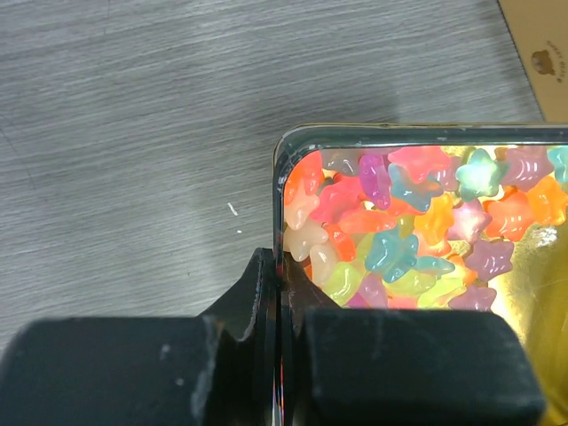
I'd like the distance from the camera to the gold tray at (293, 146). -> Around 13.4 centimeters.
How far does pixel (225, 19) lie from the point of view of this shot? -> 22.0 centimeters or so.
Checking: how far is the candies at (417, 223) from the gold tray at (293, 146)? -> The distance is about 7.0 centimeters.
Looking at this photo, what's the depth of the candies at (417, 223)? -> Roughly 15.9 centimeters.
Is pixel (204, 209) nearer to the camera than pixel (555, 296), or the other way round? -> The closer one is pixel (555, 296).
